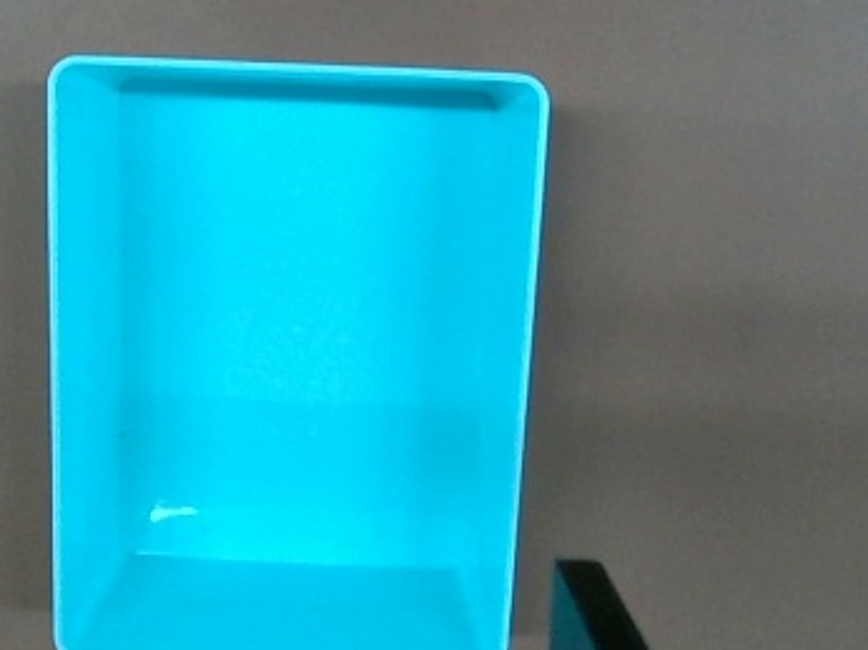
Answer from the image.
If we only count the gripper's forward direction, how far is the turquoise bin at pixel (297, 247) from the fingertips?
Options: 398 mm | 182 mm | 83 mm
398 mm

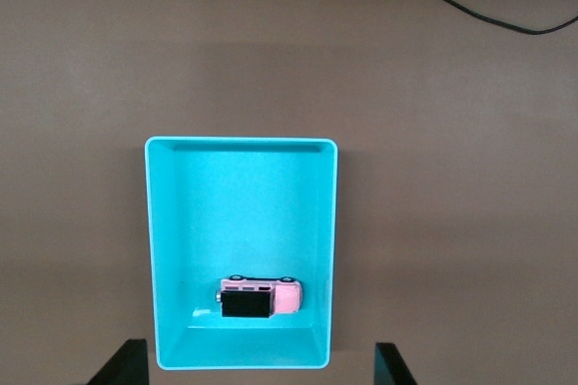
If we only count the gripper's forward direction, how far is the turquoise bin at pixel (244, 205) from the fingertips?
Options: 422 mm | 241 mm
422 mm

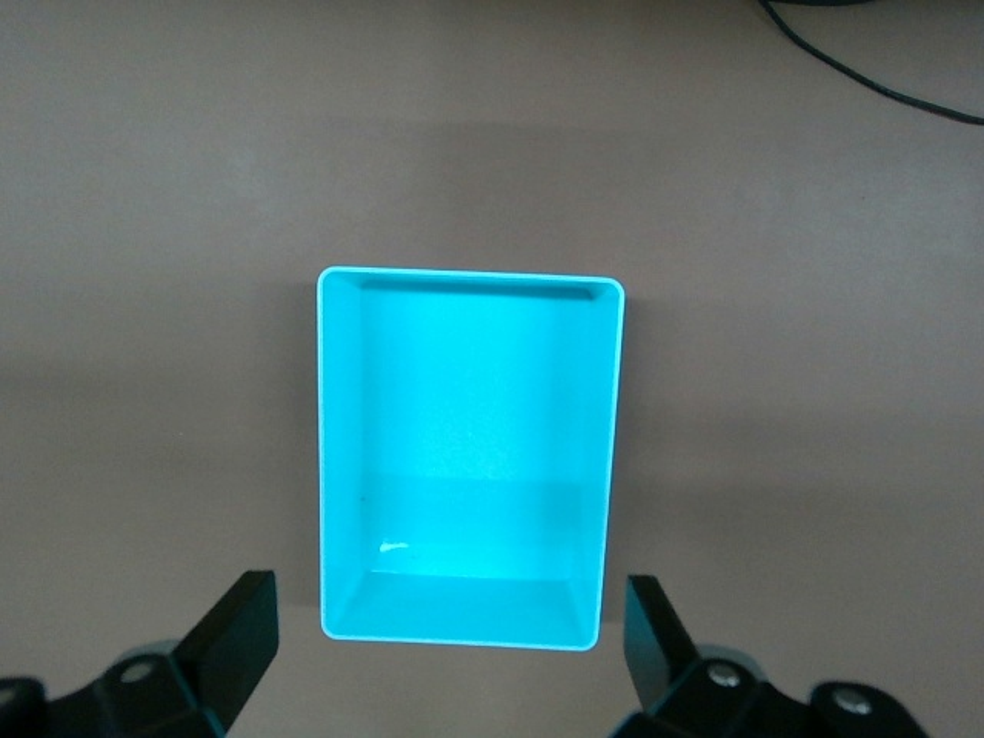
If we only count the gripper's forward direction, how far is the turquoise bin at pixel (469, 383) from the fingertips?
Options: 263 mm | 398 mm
398 mm

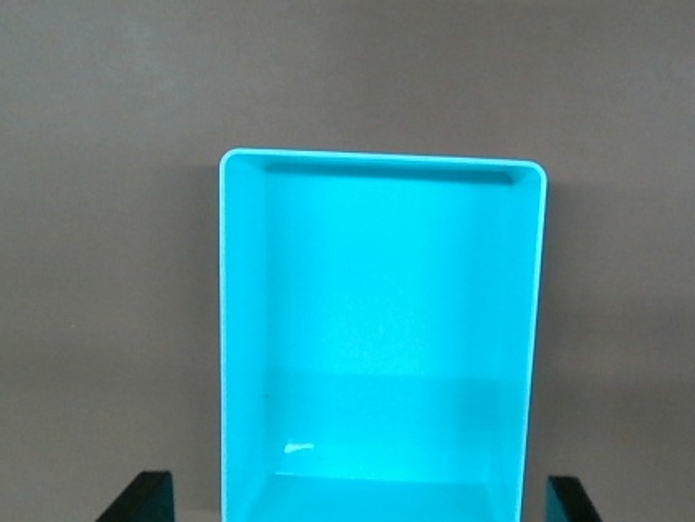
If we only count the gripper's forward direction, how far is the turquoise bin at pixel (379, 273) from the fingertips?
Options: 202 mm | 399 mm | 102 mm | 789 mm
399 mm

